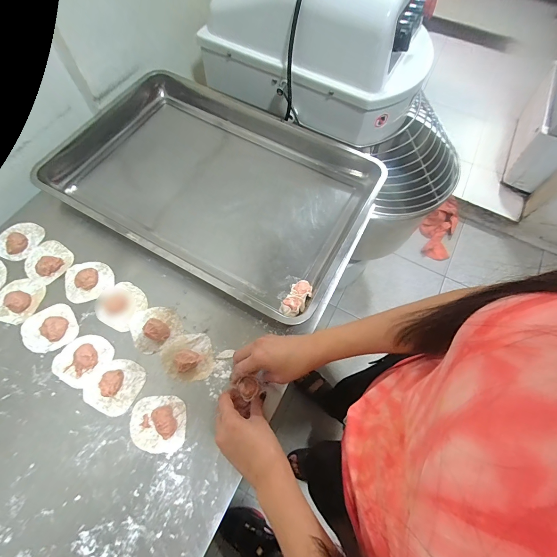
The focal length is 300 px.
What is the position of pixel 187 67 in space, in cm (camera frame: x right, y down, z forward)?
(-25.6, -59.1, 85.1)

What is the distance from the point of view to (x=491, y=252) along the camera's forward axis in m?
1.491

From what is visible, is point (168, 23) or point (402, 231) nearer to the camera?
point (168, 23)

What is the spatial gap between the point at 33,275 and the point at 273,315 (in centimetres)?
42.9

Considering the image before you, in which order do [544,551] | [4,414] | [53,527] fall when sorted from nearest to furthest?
[544,551]
[53,527]
[4,414]

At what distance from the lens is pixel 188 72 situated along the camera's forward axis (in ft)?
2.815

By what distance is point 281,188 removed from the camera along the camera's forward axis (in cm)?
63.8

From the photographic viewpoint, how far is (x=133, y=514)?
1.305 ft

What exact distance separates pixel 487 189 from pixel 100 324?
1.750 m

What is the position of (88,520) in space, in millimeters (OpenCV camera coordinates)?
(-245, 313, 393)

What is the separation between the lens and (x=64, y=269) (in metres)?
0.538

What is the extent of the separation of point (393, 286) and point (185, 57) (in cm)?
119.2

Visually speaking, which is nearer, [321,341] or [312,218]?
[321,341]

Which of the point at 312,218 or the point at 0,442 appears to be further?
the point at 312,218

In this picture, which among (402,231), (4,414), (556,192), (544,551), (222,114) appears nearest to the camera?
(544,551)

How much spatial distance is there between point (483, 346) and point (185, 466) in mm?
416

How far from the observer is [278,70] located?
0.681m

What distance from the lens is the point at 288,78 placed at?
684 mm

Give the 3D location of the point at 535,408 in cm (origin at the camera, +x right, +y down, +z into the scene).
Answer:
(11.7, 5.9, 13.9)

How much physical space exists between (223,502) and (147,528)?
10.0 cm

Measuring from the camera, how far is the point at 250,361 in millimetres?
407

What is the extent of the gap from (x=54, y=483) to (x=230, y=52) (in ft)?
2.845

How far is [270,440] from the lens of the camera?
14.76 inches
